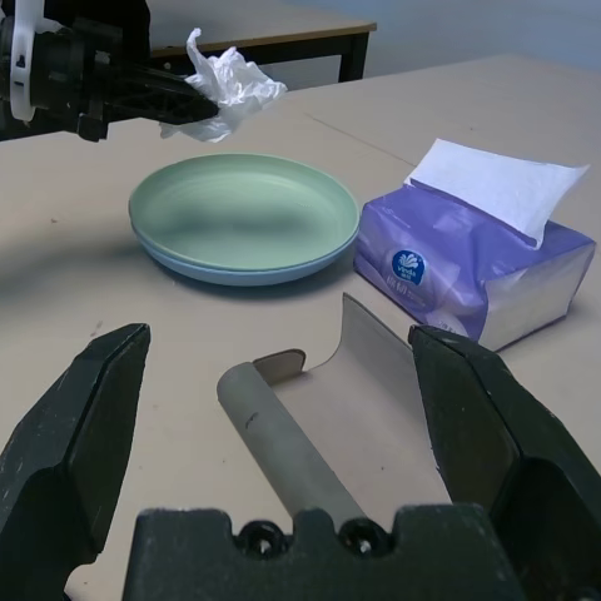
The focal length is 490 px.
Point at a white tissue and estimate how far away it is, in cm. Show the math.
Pixel: (234, 82)
Opposite edges: (213, 140), (240, 54)
Size in pixels = sqrt((240 - 213)**2 + (140 - 54)**2) = 90 px
True size ~ 5.8 cm
Depth = focal length * true size / size in pixels = 490 * 5.8 / 90 = 31.6 cm
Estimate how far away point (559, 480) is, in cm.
7.3
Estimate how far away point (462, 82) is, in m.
0.85
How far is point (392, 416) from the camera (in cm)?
26.3
